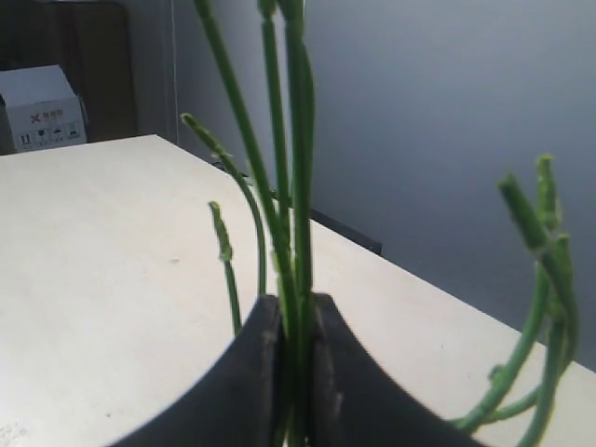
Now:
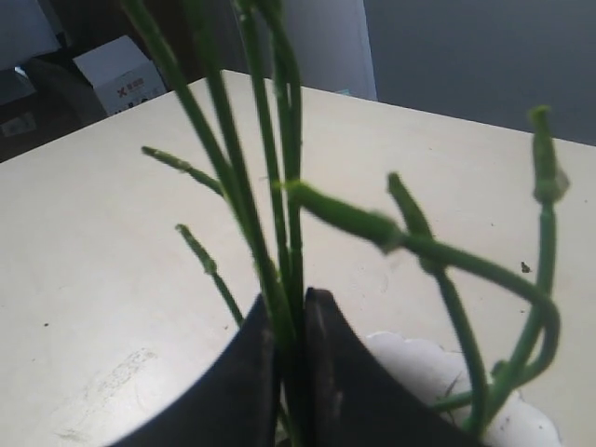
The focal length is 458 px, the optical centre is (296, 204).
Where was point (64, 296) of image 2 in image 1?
out of view
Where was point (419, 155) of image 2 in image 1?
hidden
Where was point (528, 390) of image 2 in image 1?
out of view
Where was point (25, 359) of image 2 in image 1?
out of view
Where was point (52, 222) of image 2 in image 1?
out of view
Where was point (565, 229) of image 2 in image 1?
hidden
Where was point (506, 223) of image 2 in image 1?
hidden
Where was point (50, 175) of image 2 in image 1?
out of view
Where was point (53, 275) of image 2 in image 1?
out of view
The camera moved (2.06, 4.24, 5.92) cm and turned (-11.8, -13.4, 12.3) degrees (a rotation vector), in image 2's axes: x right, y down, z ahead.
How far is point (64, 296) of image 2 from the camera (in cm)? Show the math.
Same point in image 1: out of view, so can't triangulate
Depth ≈ 33.8 cm
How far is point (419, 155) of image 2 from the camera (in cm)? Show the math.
Same point in image 1: hidden, so can't triangulate
Depth ≈ 37.5 cm
